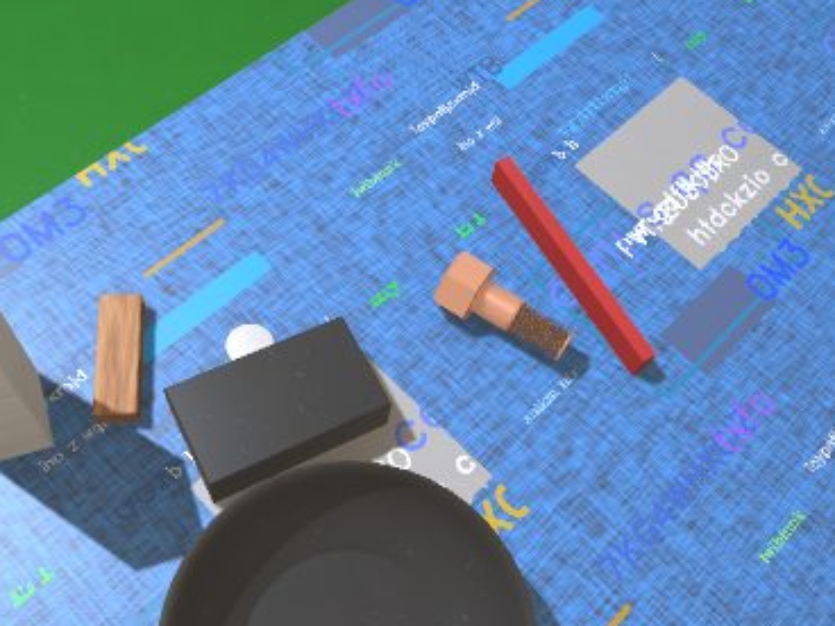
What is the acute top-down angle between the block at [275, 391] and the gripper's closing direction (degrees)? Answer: 28 deg.
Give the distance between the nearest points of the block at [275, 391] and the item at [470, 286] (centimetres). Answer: 5.2 cm.
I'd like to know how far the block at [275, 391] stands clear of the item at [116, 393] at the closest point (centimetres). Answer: 1.4 cm.
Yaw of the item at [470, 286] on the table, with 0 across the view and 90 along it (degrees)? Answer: 32 deg.
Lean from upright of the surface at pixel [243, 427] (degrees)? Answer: 90 deg.
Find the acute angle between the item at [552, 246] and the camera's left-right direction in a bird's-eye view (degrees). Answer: 59 deg.
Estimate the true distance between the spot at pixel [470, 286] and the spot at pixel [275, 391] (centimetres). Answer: 11.6 cm.
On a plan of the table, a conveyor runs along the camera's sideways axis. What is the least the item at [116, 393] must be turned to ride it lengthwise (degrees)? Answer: 85 deg.
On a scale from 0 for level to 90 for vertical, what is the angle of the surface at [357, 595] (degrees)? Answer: 0 deg.
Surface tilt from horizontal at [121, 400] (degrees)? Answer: 2 deg.
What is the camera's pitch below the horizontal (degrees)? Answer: 60 deg.
